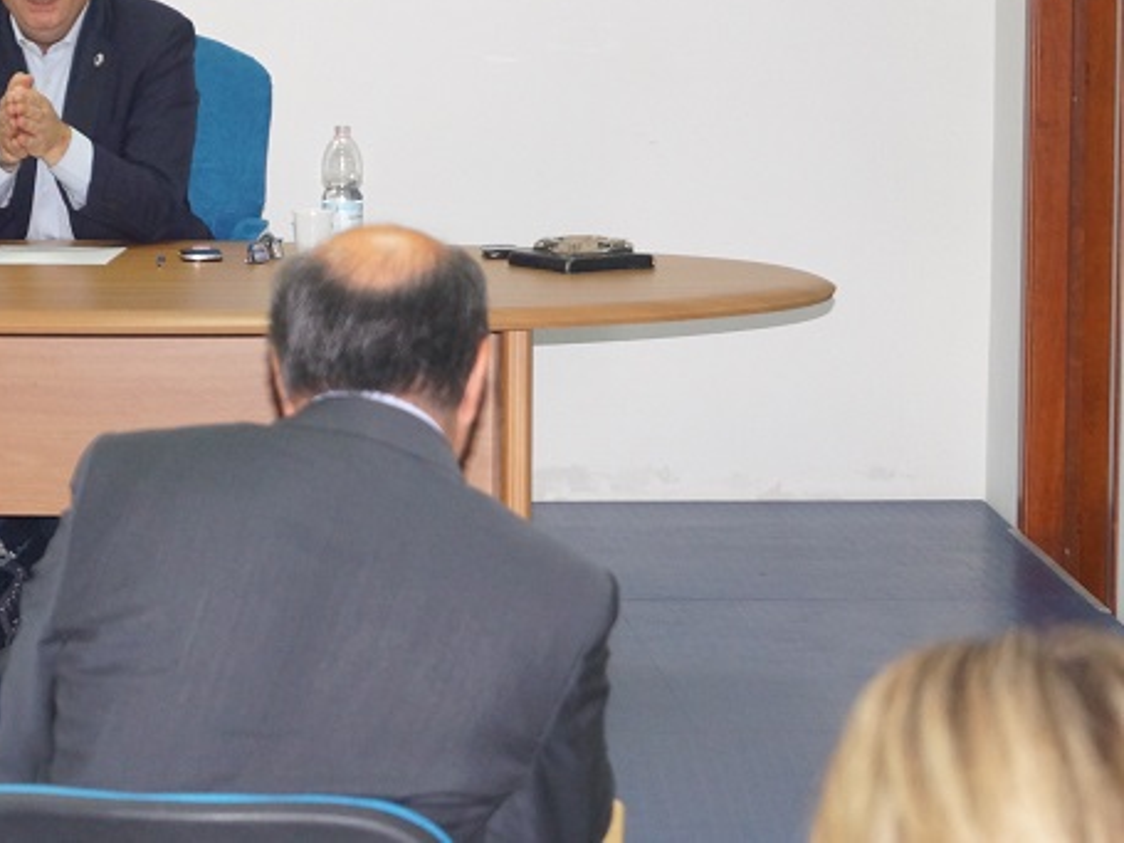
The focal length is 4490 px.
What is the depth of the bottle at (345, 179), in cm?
722.4
